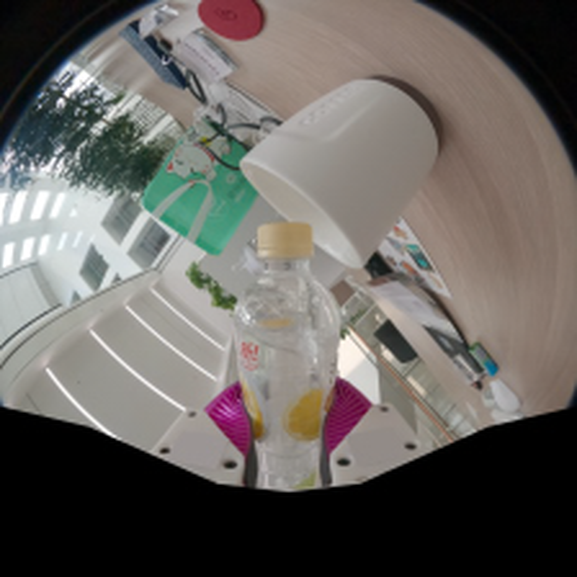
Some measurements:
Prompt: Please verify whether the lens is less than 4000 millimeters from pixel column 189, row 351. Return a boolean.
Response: false

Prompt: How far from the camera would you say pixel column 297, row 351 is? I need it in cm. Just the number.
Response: 10.5

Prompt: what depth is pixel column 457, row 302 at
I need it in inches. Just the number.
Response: 10.5

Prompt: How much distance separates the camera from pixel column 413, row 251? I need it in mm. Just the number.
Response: 279

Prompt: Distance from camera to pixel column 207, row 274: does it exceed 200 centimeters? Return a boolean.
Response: true

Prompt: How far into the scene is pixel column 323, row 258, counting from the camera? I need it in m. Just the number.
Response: 0.973

